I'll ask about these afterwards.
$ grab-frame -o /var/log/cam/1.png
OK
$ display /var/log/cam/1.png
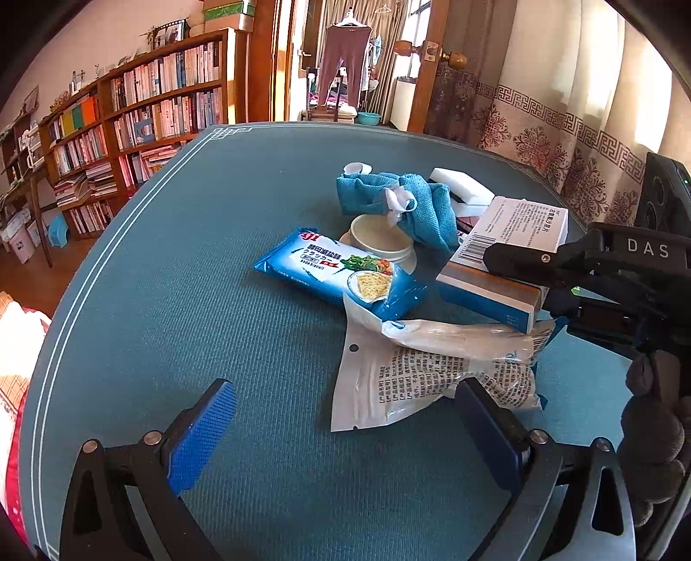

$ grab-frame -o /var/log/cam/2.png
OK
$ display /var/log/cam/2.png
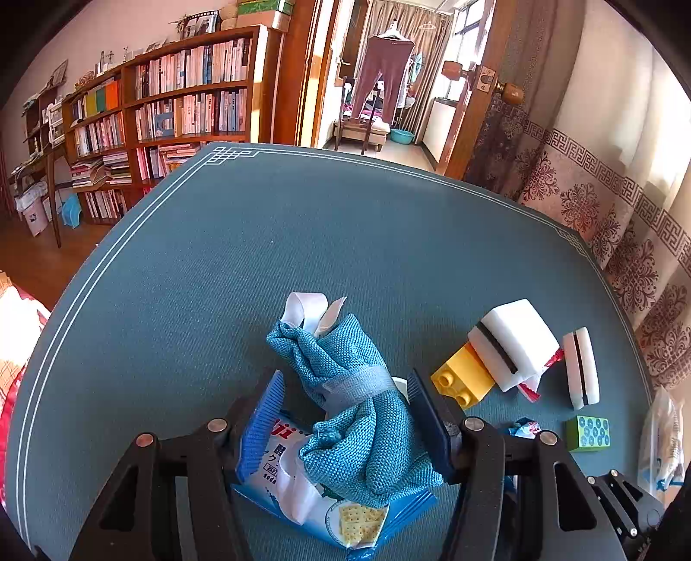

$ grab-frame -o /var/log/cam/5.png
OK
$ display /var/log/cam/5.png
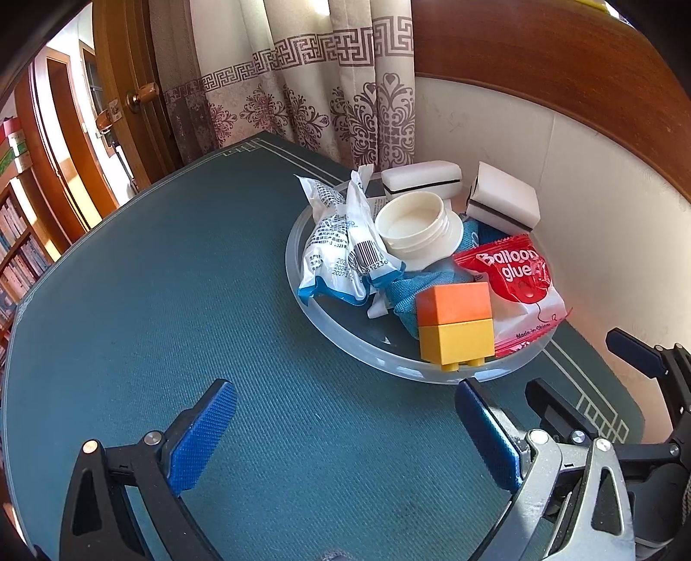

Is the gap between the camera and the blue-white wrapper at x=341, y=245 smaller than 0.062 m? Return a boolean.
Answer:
false
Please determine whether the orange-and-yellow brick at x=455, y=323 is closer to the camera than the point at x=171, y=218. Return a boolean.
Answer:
true
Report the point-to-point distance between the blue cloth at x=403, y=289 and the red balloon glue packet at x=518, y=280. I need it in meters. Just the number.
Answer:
0.072
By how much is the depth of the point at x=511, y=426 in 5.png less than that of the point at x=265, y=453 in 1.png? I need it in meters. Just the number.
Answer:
0.047
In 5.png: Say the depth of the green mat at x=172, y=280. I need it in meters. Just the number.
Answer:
0.236
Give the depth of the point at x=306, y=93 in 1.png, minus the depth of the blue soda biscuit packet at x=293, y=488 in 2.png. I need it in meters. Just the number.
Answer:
2.151
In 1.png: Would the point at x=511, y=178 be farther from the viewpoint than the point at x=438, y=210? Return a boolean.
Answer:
true
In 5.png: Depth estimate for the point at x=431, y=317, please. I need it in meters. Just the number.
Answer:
0.126
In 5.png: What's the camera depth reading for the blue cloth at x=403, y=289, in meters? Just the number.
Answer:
0.161
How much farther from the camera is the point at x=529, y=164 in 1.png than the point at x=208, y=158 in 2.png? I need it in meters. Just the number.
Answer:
0.227
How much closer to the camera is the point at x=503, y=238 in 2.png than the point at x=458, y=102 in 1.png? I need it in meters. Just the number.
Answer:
0.347
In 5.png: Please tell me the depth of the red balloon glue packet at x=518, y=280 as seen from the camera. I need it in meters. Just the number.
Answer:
0.135
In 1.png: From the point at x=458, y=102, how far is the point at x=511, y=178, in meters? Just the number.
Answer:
0.515
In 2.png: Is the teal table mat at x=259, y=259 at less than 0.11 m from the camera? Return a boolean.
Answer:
false
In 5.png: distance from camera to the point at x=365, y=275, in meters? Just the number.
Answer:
0.151
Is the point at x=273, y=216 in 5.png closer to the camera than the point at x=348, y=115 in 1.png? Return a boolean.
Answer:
true
